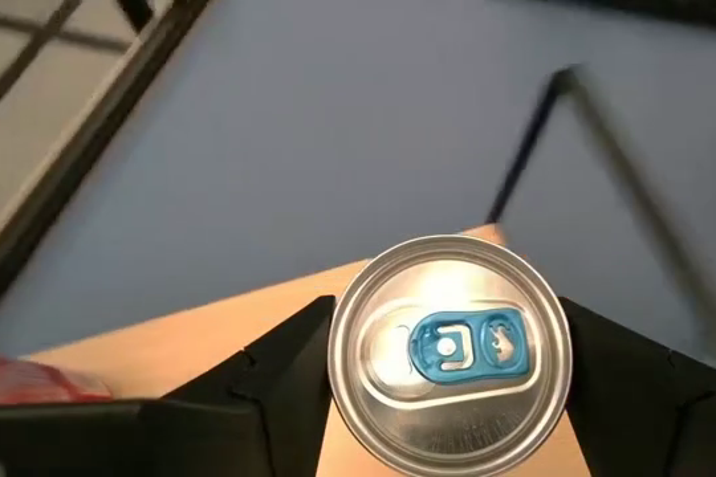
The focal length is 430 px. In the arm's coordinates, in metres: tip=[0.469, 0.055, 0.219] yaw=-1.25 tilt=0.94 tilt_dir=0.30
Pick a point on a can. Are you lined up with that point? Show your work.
Can: at (448, 347)
Where the gripper would land if lowered straight down: (443, 318)
Error right in the image ≈ 0.000 m
Error up in the image ≈ -0.009 m
Image right, in the arm's axes = (cos(yaw), sin(yaw)) = (cos(-1.25), sin(-1.25)) = (0.315, -0.949)
Image up, in the arm's axes = (-sin(yaw), cos(yaw)) = (0.949, 0.315)
Move = error right × image right + error up × image up = 0.000 × (0.315, -0.949) + (-0.009) × (0.949, 0.315) = (-0.009, -0.003) m
Goal = tip + move = (0.469, 0.055) + (-0.009, -0.003) = (0.460, 0.052) m
Distance to move = √((-0.009)² + (-0.003)²) = 0.009 m
Lined up (within 0.02 m)? 0.009 < 0.02, so yes
